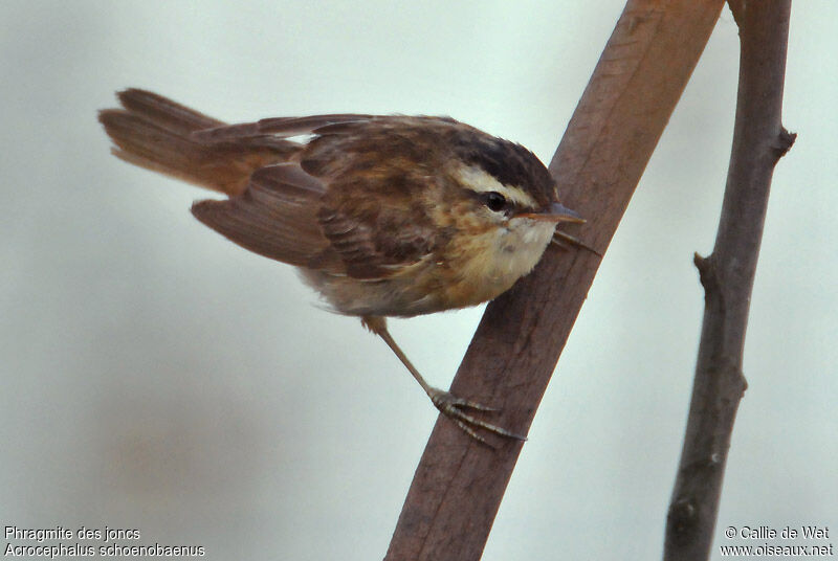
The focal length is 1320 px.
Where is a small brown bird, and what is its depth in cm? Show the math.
Pixel: (364, 206)
Endpoints: (100, 118), (581, 244)
Span in the image = √((581 - 100)² + (244 - 118)²) = 497 px
Physical span ≈ 10.8 cm
Distance from the camera = focal length · physical span / span in the image = 1320 · 10.8 / 497 = 28.7 cm
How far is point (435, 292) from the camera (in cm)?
27.8
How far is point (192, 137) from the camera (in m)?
0.301
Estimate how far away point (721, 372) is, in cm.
23.2
